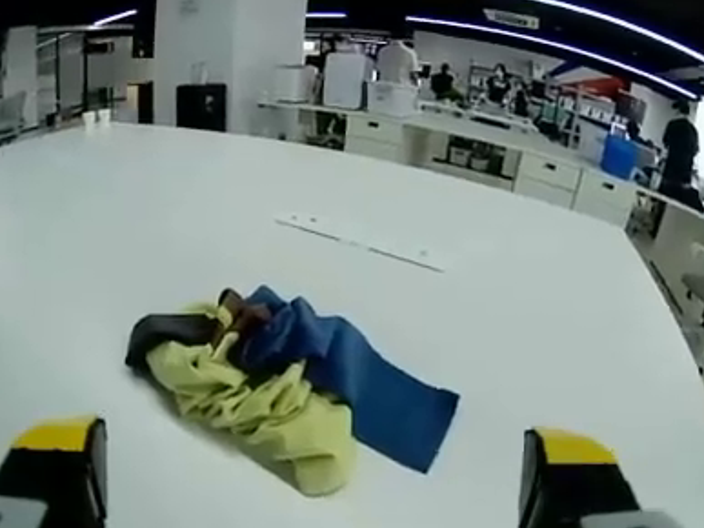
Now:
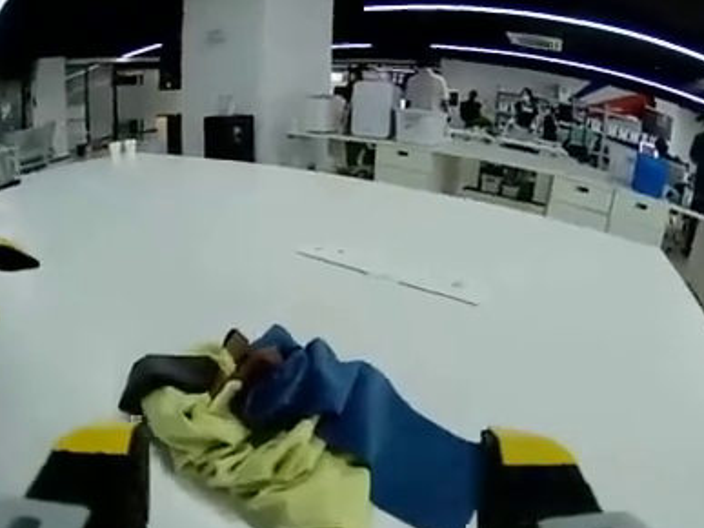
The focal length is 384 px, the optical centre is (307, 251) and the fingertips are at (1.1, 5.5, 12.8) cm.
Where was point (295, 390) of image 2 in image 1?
[284, 340]
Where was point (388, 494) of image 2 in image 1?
[366, 429]
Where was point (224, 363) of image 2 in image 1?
[222, 317]
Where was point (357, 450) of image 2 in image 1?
[339, 391]
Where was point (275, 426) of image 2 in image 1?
[268, 371]
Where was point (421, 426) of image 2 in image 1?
[390, 373]
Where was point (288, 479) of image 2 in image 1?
[283, 415]
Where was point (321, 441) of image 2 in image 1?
[308, 383]
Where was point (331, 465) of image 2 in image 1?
[318, 403]
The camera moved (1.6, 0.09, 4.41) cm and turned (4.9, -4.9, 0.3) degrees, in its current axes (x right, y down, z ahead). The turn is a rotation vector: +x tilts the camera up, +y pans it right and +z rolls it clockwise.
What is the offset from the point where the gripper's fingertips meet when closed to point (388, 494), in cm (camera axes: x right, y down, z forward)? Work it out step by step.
Match in image 1: (366, 429)
Lens distortion: too large to triangulate
Depth by eye ≈ 21.5 cm
Right of the camera ≈ 5.4 cm
Down from the camera ≈ 16.2 cm
From the fingertips = (right, down, depth) - fingertips = (5.4, 16.2, 21.5) - (1.1, 5.5, 12.8) = (4.3, 10.7, 8.7) cm
Would the fingertips close on that exact spot? no
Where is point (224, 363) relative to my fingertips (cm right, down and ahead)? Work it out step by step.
Match in image 1: (222, 317)
Lens distortion: small
With the camera's turn undone = (222, 317) rotated by (-4.9, 4.9, -0.3) degrees = (255, 351)
Parallax in x = 255 - 224 = 31 px
Pixels from centre = 255 - 307 = -52 px
Depth = (focal length · move right - pixels from centre · move ahead) / parallax = (384 · 1.6 - (-52) · 4.41) / 31 = (614.4 - (-229.32)) / 31 = 843.72 / 31 = 27.2 cm
Right of the camera ≈ -6.1 cm
Down from the camera ≈ 8.3 cm
From the fingertips = (right, down, depth) - fingertips = (-6.1, 8.3, 27.2) - (1.1, 5.5, 12.8) = (-7.2, 2.8, 14.4) cm
Would the fingertips close on that exact spot? no
